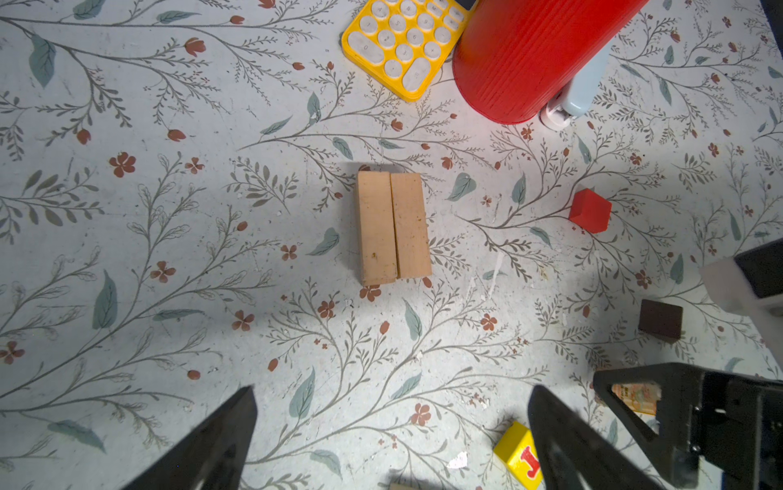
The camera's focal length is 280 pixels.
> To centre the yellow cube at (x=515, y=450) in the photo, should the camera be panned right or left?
Right
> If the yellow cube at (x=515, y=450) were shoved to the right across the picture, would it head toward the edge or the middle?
The edge
